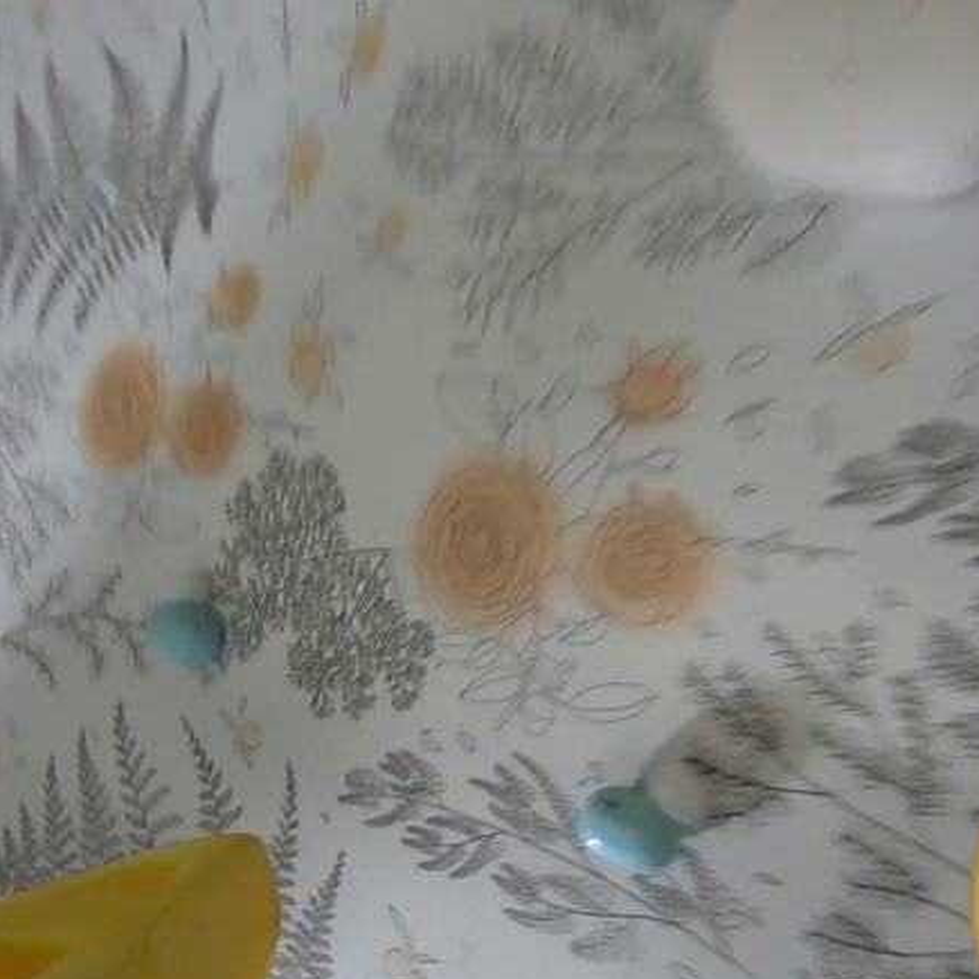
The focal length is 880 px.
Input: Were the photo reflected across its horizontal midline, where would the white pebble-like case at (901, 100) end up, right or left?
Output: Right
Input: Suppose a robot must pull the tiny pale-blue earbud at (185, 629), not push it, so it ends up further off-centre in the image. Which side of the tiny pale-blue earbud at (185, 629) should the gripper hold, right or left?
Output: Left
